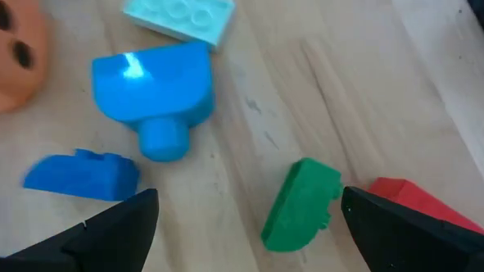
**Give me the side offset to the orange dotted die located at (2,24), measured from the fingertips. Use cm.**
Left by 12.9 cm.

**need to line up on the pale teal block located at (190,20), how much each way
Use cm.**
Left by 3.1 cm and up by 7.5 cm.

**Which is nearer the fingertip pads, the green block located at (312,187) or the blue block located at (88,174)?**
The green block.

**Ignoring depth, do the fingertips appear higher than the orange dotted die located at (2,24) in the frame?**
No.

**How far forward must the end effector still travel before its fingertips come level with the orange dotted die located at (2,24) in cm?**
5.9 cm.

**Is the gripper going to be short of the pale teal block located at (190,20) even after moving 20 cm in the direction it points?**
No.

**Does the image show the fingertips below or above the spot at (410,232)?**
Above.

